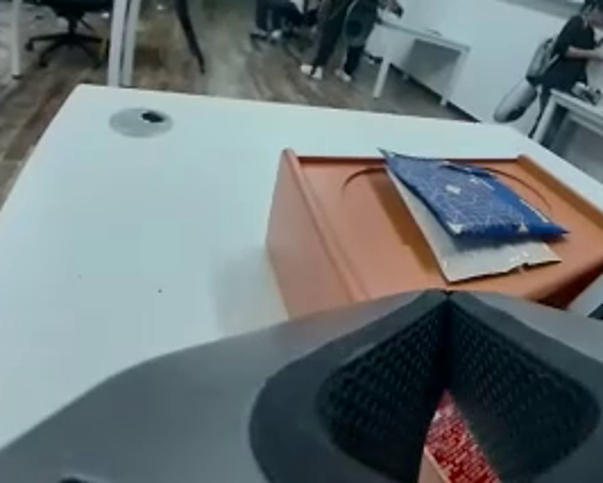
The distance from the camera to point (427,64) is 350.2 centimetres.
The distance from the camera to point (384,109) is 279.3 centimetres.
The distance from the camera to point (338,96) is 280.5 centimetres.
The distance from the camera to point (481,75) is 278.7 centimetres.
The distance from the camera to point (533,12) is 204.4 centimetres.
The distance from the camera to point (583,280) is 18.3 centimetres.
